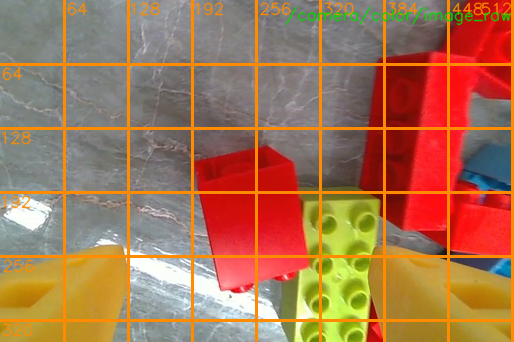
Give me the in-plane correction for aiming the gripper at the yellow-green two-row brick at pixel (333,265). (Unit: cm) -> right: 3.3, then down: 2.8
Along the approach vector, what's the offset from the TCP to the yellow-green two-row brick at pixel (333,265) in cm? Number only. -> 2.5
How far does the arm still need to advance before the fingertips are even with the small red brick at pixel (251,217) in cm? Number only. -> 1.7
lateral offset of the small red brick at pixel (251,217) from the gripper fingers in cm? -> right: 0.1
